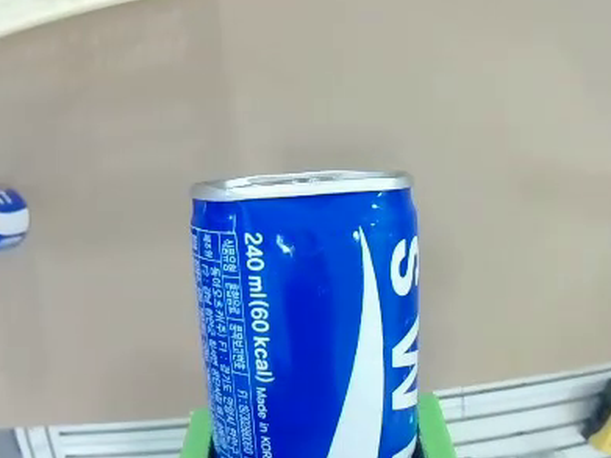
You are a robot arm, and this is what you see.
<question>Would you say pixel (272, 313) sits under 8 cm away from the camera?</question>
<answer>Nope.</answer>
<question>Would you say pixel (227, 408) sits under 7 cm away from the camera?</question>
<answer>Nope.</answer>
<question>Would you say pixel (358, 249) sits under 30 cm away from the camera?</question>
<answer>Yep.</answer>
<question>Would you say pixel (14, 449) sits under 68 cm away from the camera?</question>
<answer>Nope.</answer>
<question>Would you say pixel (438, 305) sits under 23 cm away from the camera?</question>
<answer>Nope.</answer>
